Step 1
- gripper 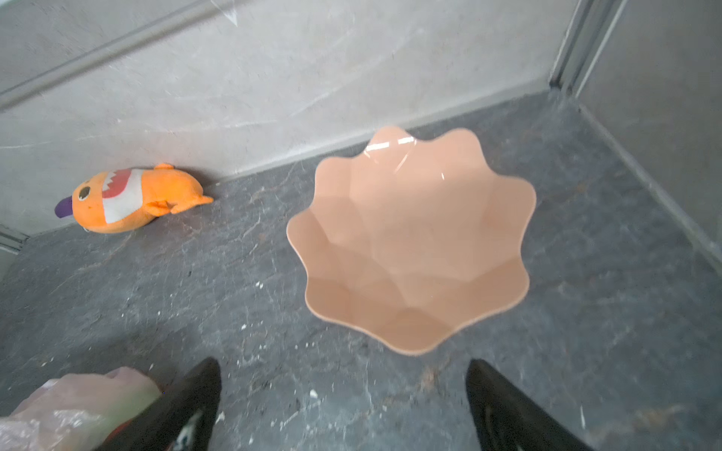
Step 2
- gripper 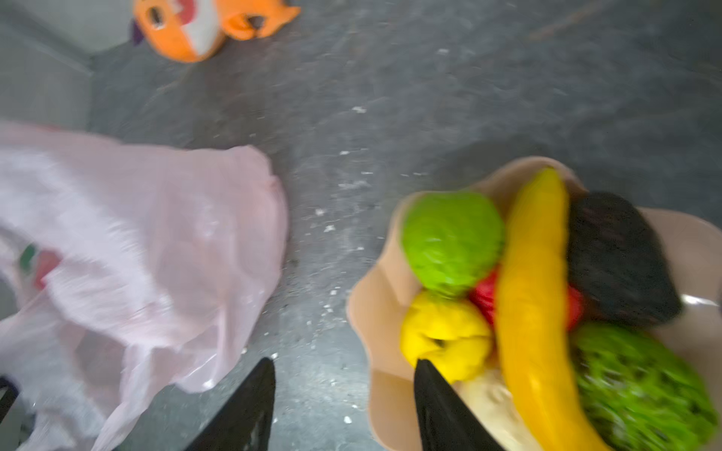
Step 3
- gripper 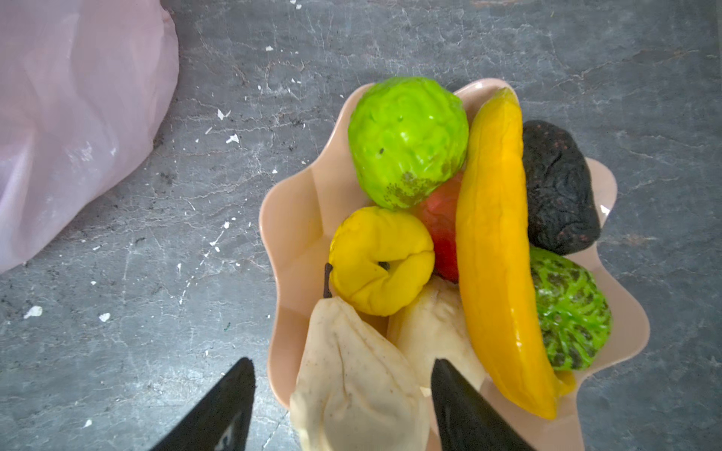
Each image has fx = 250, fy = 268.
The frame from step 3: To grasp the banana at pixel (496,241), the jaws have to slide right.
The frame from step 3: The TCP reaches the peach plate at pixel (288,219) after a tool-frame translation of 4.0 cm left, 1.9 cm up and 8.5 cm forward.
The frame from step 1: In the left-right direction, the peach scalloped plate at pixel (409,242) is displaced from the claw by 7.6 cm right.
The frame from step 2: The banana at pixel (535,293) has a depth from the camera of 15.0 cm.
